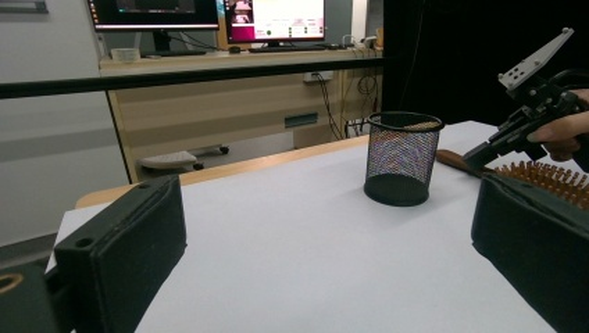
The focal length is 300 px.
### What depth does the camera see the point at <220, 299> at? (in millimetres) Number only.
238

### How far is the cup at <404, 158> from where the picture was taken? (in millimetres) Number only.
342

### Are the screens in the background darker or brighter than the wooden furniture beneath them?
The lit areas of the screens are brighter than the wooden furniture beneath them.

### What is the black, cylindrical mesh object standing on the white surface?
It is a mesh pen holder.

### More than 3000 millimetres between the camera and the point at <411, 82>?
no

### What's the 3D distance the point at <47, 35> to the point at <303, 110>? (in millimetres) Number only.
1131

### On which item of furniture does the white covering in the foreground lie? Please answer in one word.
Table

